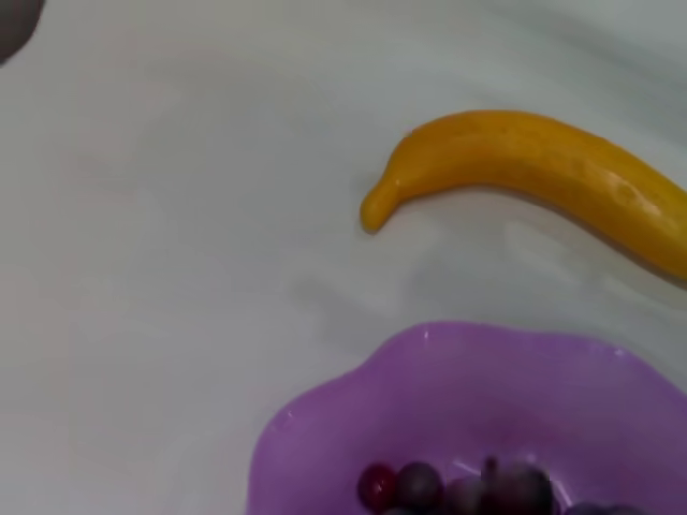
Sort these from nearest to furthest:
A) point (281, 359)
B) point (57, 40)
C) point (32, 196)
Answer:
1. point (281, 359)
2. point (32, 196)
3. point (57, 40)

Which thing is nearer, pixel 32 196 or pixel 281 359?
pixel 281 359

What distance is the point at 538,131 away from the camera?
0.332 metres

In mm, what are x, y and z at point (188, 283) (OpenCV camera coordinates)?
(-76, 12, 337)

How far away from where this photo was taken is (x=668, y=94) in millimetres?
386

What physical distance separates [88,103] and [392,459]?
277 millimetres

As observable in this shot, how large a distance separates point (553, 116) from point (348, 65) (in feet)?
0.414

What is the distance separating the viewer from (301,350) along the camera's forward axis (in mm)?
317

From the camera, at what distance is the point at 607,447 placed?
0.256 m

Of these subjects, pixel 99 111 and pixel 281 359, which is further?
pixel 99 111

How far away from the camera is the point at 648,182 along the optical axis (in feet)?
1.039

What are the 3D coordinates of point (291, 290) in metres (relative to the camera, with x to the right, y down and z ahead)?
(-0.023, 0.015, 0.333)

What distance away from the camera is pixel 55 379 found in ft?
1.030

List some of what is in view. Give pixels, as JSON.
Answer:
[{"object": "plate", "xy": [515, 387]}, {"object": "grape", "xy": [451, 488]}]

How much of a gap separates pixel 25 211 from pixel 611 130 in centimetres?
33.0

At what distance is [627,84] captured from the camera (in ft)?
1.283

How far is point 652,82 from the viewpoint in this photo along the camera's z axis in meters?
0.391

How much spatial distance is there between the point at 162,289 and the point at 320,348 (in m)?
0.088
